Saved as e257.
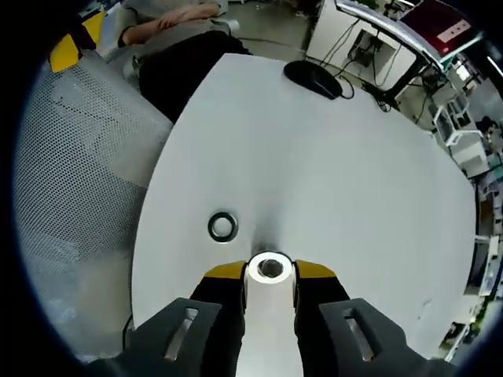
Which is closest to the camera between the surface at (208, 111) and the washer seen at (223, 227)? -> the washer seen at (223, 227)
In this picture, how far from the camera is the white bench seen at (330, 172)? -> 216 mm
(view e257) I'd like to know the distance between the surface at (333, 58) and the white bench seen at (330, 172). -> 1765 mm
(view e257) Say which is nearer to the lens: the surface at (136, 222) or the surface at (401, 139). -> the surface at (136, 222)
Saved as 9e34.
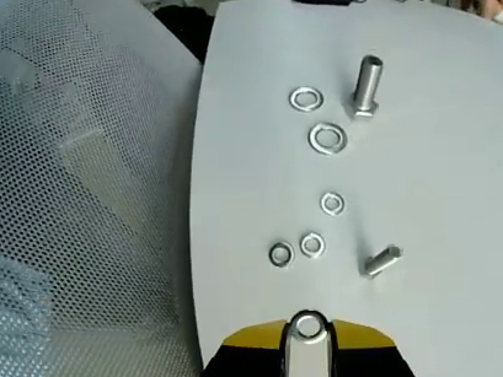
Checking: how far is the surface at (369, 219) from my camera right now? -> 195 mm
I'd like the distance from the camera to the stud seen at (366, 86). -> 203 mm
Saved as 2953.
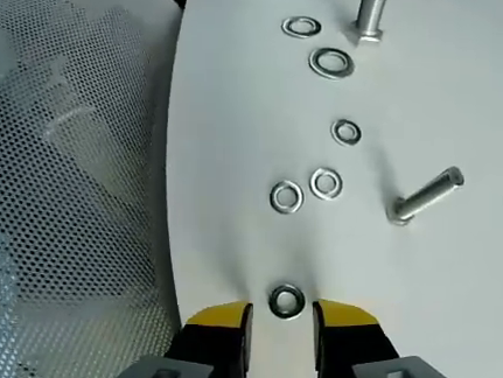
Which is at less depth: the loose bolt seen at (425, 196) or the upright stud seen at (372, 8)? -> the loose bolt
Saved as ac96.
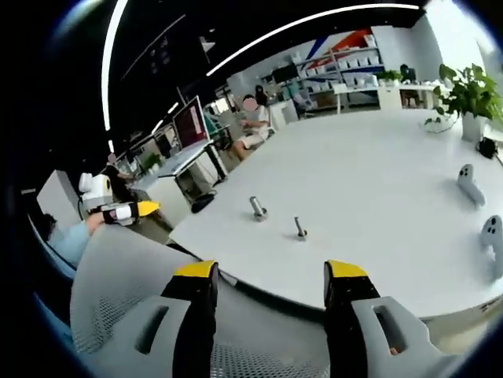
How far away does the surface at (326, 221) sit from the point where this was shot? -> 343 mm
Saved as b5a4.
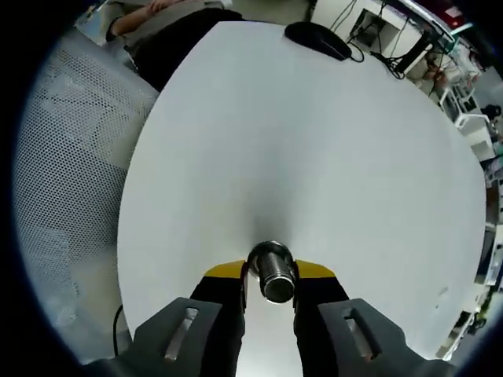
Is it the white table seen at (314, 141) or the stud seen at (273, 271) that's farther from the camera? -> the white table
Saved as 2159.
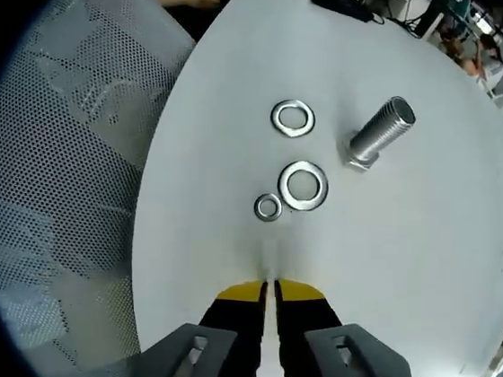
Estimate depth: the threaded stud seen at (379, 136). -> 91 mm
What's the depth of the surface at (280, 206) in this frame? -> 131 mm
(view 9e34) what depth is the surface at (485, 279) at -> 148 mm
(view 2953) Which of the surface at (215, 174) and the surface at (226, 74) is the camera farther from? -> the surface at (226, 74)
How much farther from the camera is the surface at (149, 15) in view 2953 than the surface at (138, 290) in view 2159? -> 91 mm
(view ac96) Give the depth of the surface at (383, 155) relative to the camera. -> 441 mm
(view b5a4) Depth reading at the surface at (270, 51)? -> 178 mm
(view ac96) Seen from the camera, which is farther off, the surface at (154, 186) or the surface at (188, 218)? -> the surface at (154, 186)
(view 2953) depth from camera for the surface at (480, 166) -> 126 mm
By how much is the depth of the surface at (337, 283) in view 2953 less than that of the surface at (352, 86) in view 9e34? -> 138 mm
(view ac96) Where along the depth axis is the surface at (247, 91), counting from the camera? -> 4595 mm
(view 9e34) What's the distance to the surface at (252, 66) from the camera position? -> 302 mm
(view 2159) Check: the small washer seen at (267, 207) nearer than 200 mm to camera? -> yep
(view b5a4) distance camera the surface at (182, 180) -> 148 mm
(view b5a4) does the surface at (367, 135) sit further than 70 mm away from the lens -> yep
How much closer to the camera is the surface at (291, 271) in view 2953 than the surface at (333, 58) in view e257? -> 1080 mm
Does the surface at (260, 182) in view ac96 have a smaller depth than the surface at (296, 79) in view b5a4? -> nope
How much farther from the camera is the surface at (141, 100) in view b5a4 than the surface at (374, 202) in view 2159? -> 27 mm
